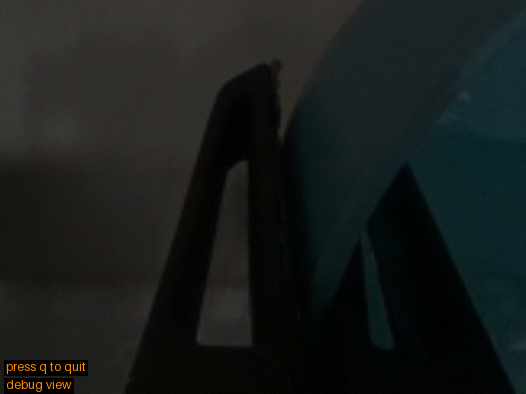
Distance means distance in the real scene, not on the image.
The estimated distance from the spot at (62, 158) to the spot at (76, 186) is 2.1 cm.
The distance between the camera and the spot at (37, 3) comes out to 43.8 cm.
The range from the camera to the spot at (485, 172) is 15.4 cm.
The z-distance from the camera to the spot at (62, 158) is 40.6 cm.
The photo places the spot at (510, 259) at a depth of 16.0 cm.
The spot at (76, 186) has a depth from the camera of 42.1 cm.
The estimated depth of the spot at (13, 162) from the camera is 39.8 cm.
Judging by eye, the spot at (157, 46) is 45.0 cm from the camera.
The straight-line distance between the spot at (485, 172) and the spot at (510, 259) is 1.8 cm.
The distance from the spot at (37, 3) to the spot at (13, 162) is 9.7 cm.
